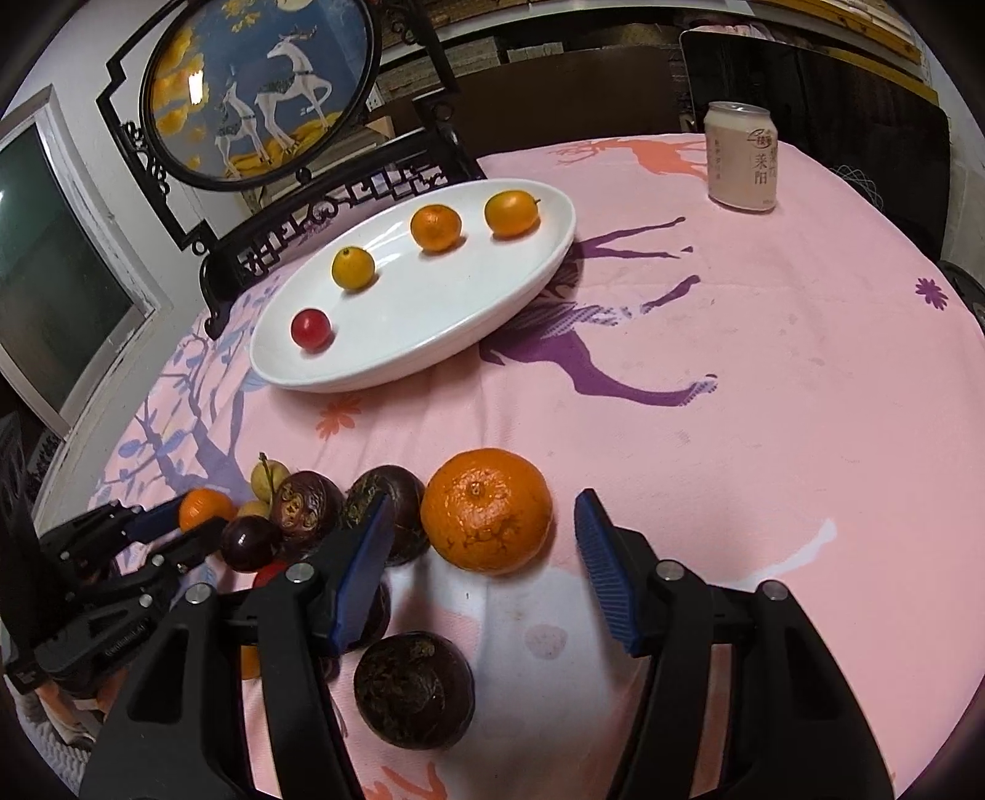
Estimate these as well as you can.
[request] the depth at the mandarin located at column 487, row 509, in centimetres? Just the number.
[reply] 11.5
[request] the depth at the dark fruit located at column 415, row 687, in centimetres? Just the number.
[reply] 9.0
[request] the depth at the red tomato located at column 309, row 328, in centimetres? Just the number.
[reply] 23.5
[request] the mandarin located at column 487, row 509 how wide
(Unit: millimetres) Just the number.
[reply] 44
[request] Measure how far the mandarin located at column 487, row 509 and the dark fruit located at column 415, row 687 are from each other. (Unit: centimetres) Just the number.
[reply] 6.3
